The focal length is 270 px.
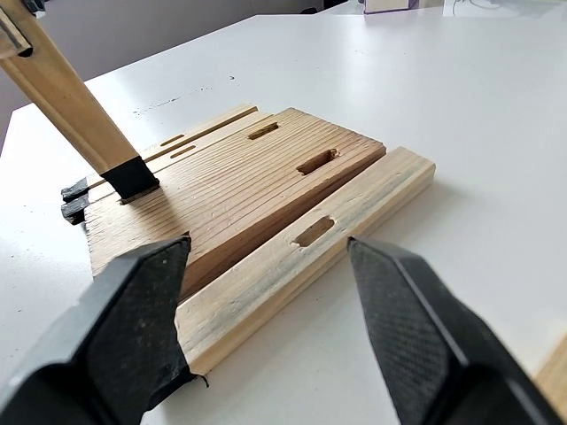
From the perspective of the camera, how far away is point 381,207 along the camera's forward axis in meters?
0.168

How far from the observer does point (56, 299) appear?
202 mm

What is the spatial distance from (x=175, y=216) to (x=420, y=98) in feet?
0.915

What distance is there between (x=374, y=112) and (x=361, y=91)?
0.191ft

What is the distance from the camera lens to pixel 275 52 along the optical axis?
0.527 m

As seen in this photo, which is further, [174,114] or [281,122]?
[174,114]

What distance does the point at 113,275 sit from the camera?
0.068m

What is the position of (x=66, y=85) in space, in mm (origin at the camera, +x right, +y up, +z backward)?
(-134, 90, -169)

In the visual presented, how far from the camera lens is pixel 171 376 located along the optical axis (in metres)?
0.127

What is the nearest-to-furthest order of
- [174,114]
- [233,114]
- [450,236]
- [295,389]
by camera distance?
[295,389], [450,236], [233,114], [174,114]

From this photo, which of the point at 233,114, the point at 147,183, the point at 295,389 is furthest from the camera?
the point at 233,114

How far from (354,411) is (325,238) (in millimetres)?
84

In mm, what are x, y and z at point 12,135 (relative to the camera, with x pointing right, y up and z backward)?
(-527, 184, -525)

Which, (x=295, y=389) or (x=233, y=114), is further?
(x=233, y=114)

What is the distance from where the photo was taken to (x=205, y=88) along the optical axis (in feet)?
1.531

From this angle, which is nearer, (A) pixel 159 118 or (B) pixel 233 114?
(B) pixel 233 114

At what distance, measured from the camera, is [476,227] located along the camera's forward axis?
170mm

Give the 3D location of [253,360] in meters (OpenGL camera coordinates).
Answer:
(-0.013, -0.069, -0.139)

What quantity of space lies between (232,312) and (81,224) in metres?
0.217

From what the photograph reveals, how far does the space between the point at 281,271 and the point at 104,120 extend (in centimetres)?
16.5

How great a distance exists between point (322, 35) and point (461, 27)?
0.789ft

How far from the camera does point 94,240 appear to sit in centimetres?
19.9

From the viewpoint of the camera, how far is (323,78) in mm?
388
